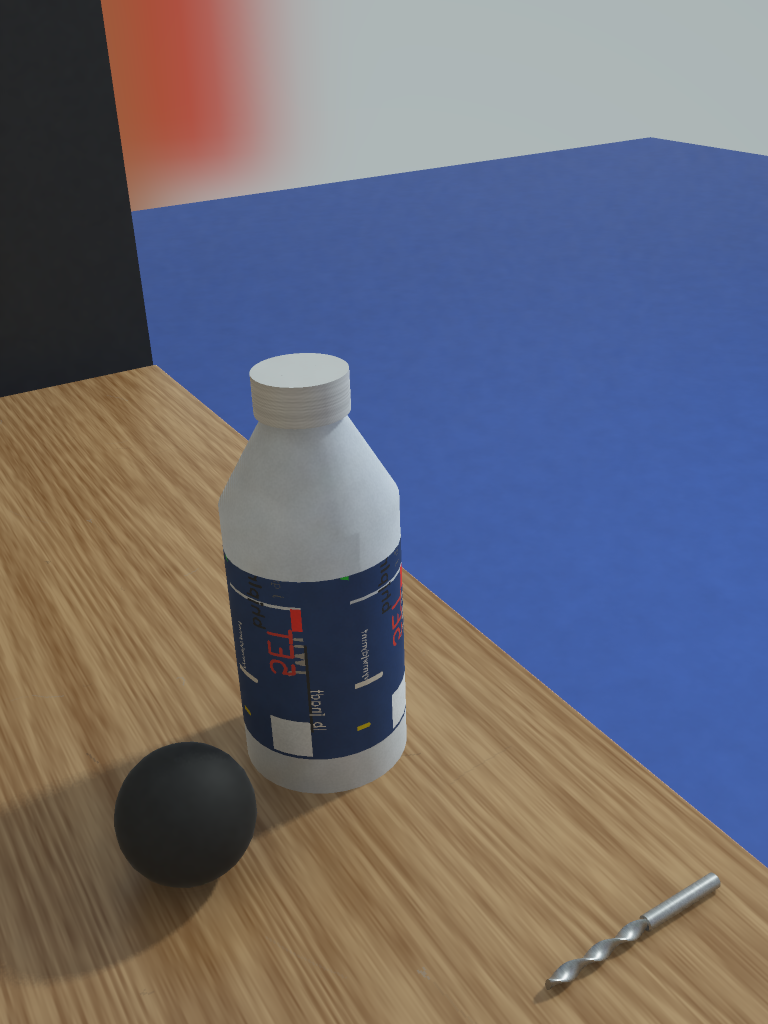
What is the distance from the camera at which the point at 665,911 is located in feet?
0.990

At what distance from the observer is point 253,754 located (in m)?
0.366

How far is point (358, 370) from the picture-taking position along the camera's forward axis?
279.2 centimetres

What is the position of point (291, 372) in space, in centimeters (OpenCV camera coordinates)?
(-2.8, -4.2, 31.3)

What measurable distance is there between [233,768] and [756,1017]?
6.26 inches

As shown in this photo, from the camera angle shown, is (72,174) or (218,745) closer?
(218,745)

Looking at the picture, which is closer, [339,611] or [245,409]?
[339,611]

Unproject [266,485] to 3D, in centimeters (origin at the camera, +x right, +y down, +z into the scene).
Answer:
(-3.5, -0.8, 31.3)

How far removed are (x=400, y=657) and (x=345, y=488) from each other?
71 millimetres

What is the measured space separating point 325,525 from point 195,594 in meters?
0.177

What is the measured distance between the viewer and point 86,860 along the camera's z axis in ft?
1.091

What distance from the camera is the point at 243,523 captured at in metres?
0.316

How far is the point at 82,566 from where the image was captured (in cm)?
49.7

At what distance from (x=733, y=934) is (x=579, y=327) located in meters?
2.865

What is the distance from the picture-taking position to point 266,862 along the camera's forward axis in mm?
329

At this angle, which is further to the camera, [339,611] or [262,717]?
[262,717]

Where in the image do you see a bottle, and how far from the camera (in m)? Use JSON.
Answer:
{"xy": [315, 584], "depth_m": 0.317}

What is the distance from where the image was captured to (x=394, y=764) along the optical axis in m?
0.367
